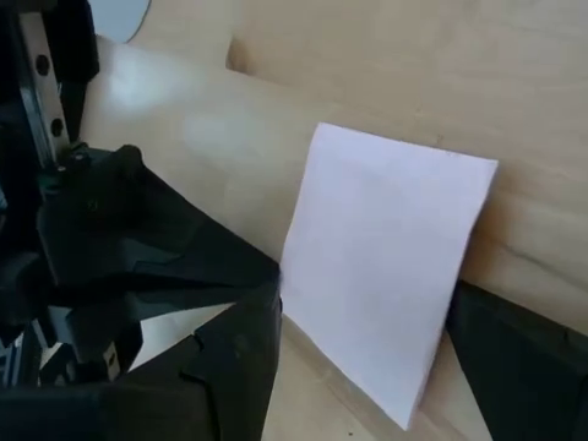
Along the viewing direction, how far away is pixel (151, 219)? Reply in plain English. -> Roughly 14.3 cm from the viewpoint.
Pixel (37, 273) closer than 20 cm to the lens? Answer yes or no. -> yes
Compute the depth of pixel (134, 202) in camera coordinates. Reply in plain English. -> Roughly 14.3 cm.
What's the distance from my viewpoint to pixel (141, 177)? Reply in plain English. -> 14.7 cm, roughly.
